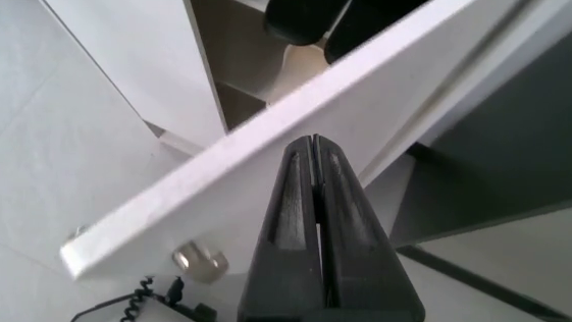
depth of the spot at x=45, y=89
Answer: It's 1022mm away.
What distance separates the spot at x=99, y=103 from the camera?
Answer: Estimated at 1005mm.
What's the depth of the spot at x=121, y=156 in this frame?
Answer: Depth: 957mm.
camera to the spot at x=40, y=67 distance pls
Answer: About 1044mm from the camera.
